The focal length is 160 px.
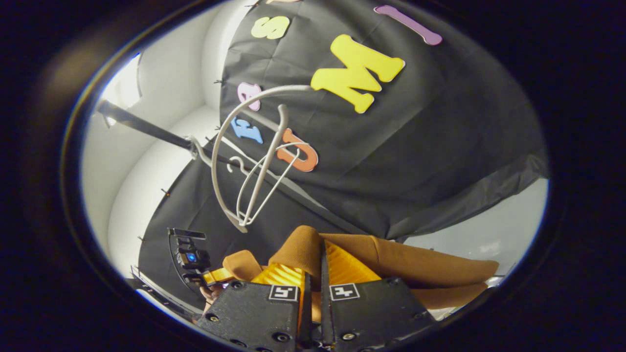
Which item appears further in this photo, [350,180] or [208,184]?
[208,184]

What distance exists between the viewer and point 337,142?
76.1 centimetres

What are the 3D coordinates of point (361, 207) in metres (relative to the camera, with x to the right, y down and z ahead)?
(0.347, 0.227, 1.089)

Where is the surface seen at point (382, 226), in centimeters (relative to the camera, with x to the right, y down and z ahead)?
(55.8, 42.8, 114.8)

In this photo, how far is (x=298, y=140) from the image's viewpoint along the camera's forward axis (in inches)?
34.43

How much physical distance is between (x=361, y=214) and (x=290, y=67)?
1.20 metres

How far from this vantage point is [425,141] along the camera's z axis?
0.53 m

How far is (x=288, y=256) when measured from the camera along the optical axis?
0.11 metres

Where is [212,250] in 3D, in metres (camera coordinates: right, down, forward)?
(-0.862, 0.674, 0.993)

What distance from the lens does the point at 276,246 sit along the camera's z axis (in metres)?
1.19

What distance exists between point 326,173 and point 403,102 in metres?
0.64

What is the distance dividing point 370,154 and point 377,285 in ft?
2.38

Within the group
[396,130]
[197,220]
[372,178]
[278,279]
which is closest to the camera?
[278,279]

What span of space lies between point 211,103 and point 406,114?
234.1 centimetres

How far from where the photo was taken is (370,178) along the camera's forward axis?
0.84 meters

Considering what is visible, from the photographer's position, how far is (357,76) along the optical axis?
1.522 feet

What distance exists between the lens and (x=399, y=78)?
1.293ft

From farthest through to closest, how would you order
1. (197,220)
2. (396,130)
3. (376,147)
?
(197,220) > (376,147) > (396,130)

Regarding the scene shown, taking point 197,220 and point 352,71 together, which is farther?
point 197,220

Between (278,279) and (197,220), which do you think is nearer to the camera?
(278,279)

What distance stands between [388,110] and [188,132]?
96.86 inches

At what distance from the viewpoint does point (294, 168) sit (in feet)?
3.53

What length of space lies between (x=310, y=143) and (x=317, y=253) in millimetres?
790
